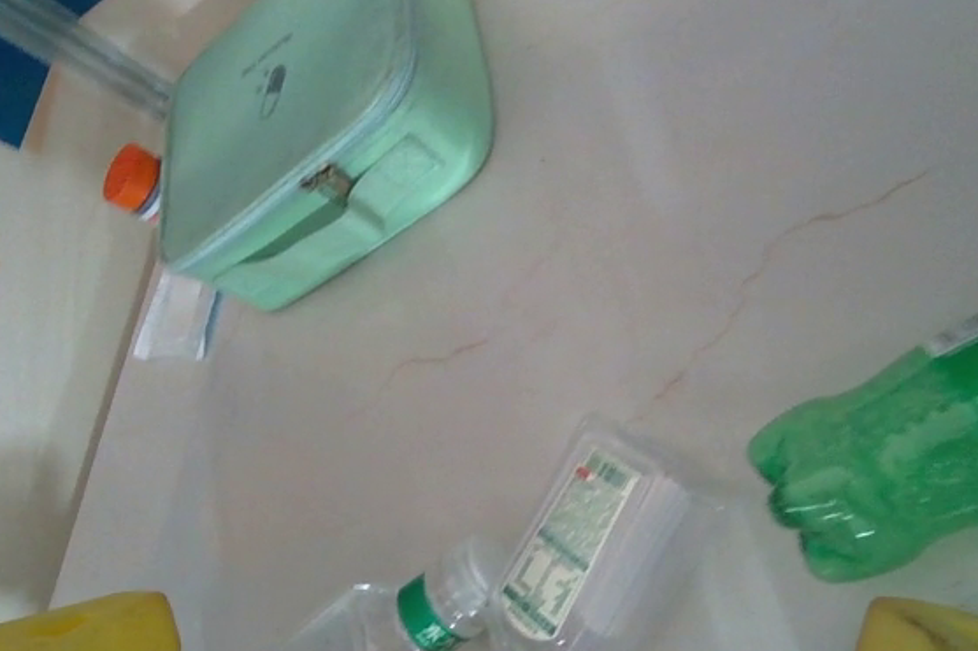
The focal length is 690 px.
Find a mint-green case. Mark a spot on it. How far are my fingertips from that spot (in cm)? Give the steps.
Where the fingertips would meet: at (517, 629), depth ≈ 9.4 cm
Mint-green case: at (329, 120), depth ≈ 40.7 cm
Forward = object depth − fingertip depth = 40.7 − 9.4 = 31.3 cm
Right of the fingertips ≈ -10.7 cm
Down from the fingertips ≈ -18.9 cm
Distance = √(forward² + right² + down²) = √(31.3² + (-10.7)² + (-18.9)²) = 38.1 cm
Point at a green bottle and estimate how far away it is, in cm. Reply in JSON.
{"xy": [954, 443], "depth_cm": 20.0}
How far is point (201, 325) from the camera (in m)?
0.603
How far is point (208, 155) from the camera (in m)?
0.500
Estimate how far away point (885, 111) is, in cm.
30.0
